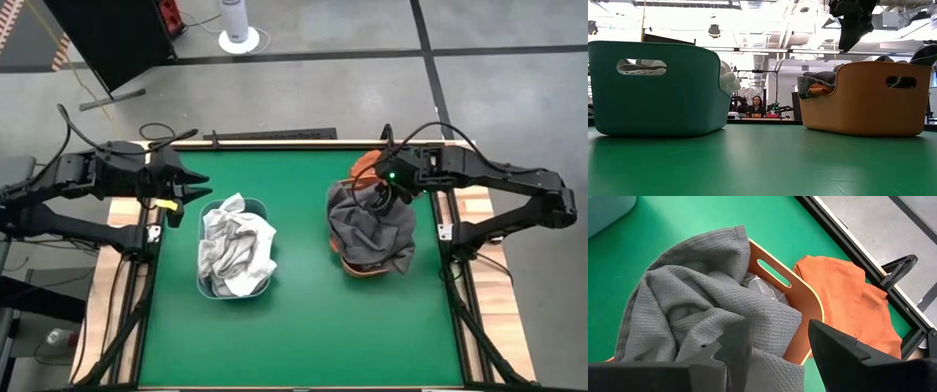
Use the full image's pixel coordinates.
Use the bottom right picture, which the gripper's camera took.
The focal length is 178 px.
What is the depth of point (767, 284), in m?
0.25
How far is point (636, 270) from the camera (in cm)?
32.3
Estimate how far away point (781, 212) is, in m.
0.39
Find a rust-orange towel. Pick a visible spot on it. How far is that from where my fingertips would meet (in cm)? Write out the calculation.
Where the fingertips would meet: at (782, 325), depth ≈ 10.9 cm
Rust-orange towel: at (850, 299), depth ≈ 34.8 cm
Ahead = object depth - fingertip depth = 34.8 - 10.9 = 23.9 cm
Right of the fingertips ≈ 15.6 cm
Down from the fingertips ≈ -1.0 cm
Straight-line distance = √(ahead² + right² + down²) = √(23.9² + 15.6² + (-1.0)²) = 28.6 cm
